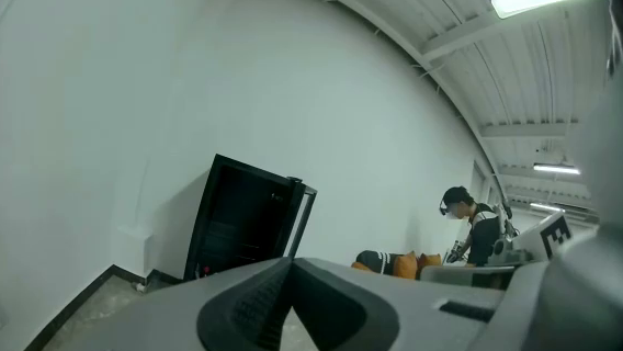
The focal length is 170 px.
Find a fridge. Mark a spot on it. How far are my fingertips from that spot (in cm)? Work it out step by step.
Where the fingertips would meet: pixel (304, 257), depth ≈ 11.0 cm
Fridge: pixel (245, 221), depth ≈ 97.6 cm
Ahead = object depth − fingertip depth = 97.6 − 11.0 = 86.6 cm
Right of the fingertips ≈ -30.1 cm
Down from the fingertips ≈ 19.1 cm
Distance = √(ahead² + right² + down²) = √(86.6² + (-30.1)² + 19.1²) = 93.7 cm
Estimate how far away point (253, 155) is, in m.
1.05
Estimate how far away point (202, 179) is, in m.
0.98
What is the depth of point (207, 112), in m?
0.94
